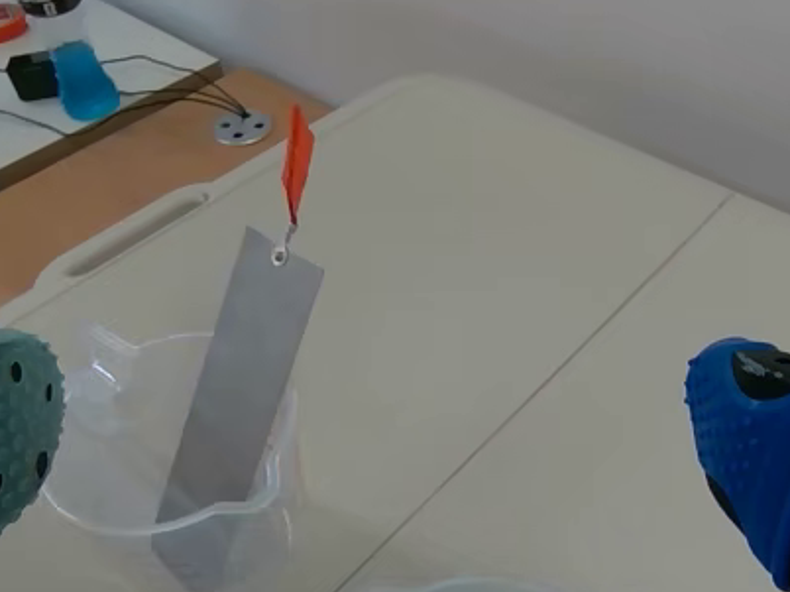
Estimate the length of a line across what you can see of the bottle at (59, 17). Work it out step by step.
Real size ≈ 6.0 cm
Endpoints: (34, 28), (81, 8)
Size in pixels = √((81 - 34)² + (28 - 8)²) = 51 px
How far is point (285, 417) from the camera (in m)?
0.281
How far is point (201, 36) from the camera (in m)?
1.070
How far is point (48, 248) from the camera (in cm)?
81.2
